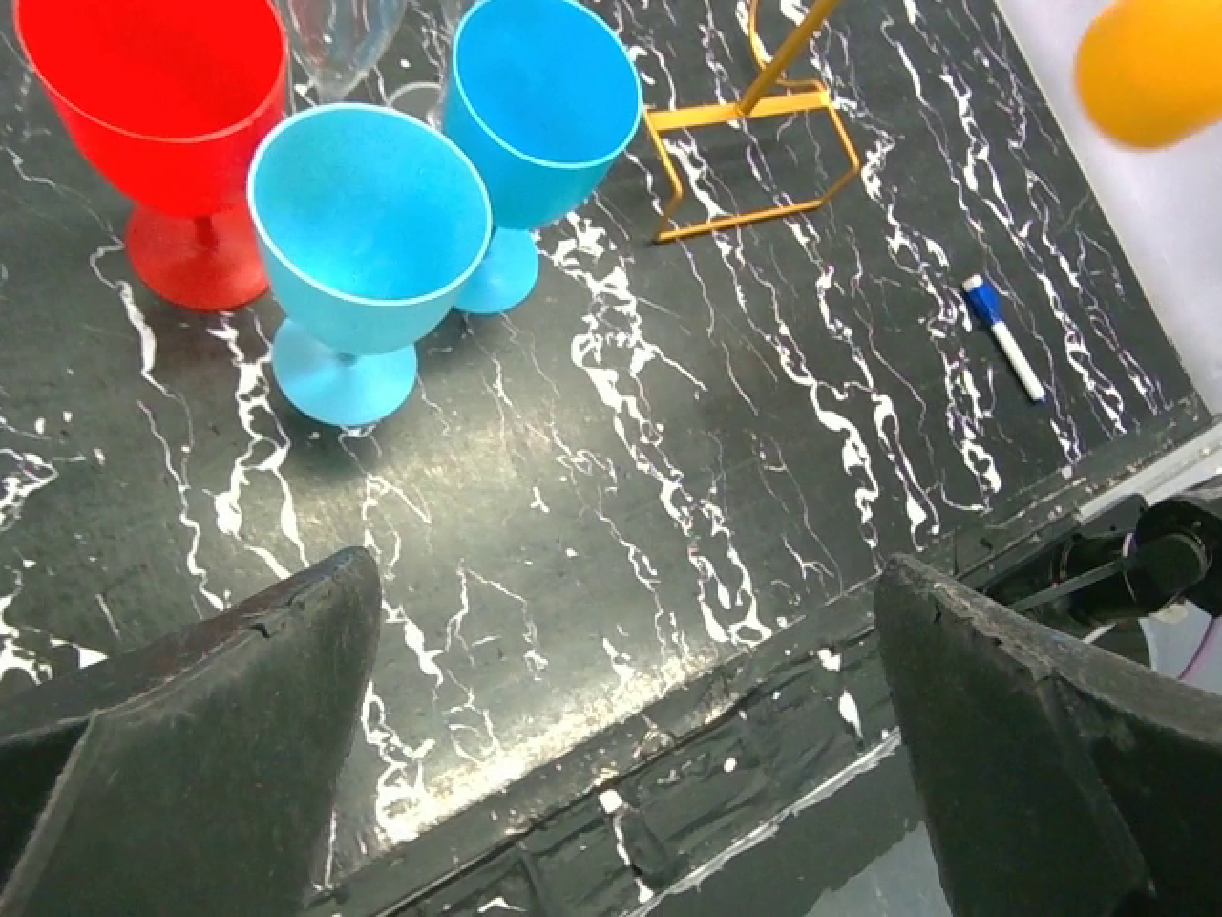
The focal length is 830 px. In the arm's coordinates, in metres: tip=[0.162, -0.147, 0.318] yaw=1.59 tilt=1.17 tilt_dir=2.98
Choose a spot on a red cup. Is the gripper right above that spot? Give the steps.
Red cup: at (161, 71)
Spot straight below the gripper: (396, 641)
Error right in the picture ≈ -0.126 m
Error up in the picture ≈ 0.220 m
Picture right, in the arm's axes = (cos(yaw), sin(yaw)) = (cos(1.59), sin(1.59)) = (-0.019, 1.000)
Picture up, in the arm's axes = (-sin(yaw), cos(yaw)) = (-1.000, -0.019)
Move = error right × picture right + error up × picture up = -0.126 × (-0.019, 1.000) + 0.220 × (-1.000, -0.019) = (-0.218, -0.130) m
Goal = tip + move = (0.162, -0.147) + (-0.218, -0.130) = (-0.056, -0.277) m
Length of the move = √((-0.218)² + (-0.130)²) = 0.254 m
Lined up (within 0.02 m)? 0.254 ≥ 0.02, so no
